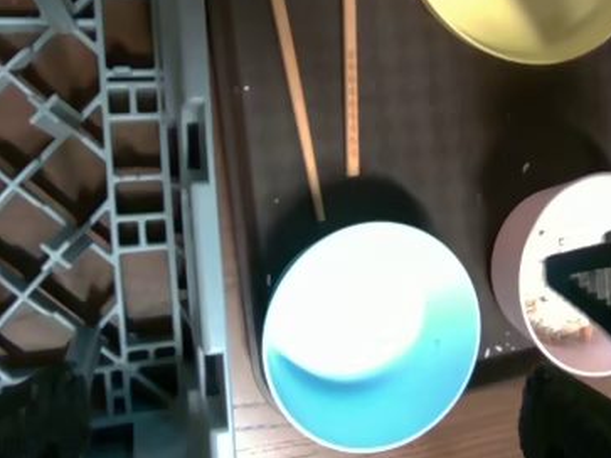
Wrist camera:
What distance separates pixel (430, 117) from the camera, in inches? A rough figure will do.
13 in
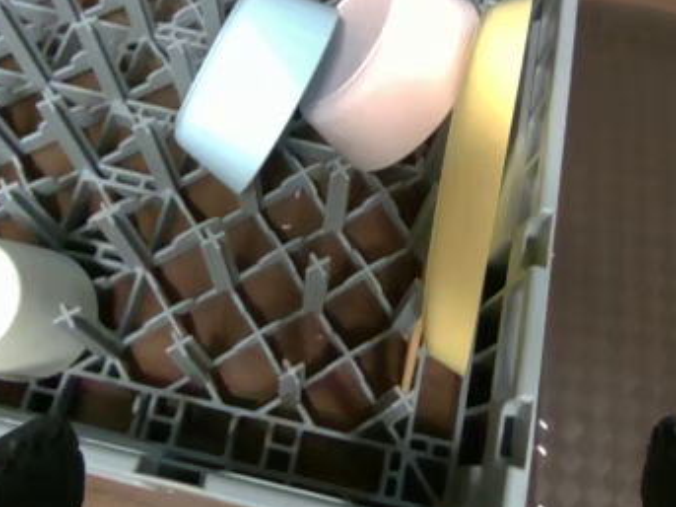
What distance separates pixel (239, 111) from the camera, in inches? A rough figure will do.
12 in
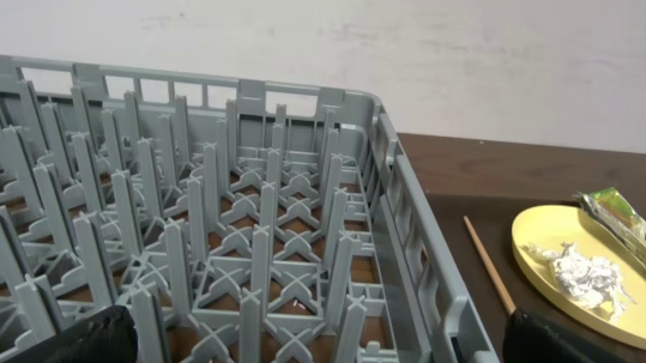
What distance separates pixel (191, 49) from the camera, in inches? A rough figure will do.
22 in
